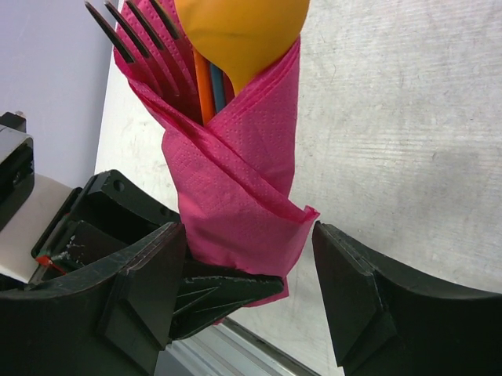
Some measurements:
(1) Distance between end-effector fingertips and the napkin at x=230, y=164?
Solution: 0.04 m
